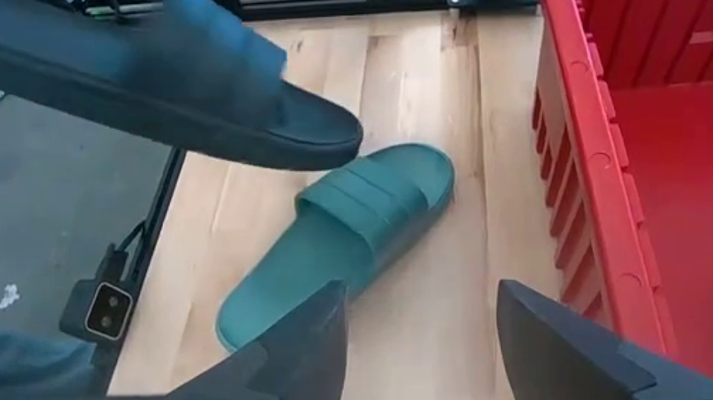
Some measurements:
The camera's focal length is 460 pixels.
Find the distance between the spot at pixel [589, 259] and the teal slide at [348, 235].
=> 193 millimeters.
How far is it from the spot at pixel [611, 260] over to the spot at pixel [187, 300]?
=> 375 millimeters.
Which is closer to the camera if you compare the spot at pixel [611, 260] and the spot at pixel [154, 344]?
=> The spot at pixel [611, 260].
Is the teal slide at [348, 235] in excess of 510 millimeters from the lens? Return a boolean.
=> False
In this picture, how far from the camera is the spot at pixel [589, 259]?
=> 290 millimeters.
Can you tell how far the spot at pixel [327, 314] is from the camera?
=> 84 millimeters.
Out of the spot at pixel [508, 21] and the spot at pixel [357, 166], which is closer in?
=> The spot at pixel [357, 166].
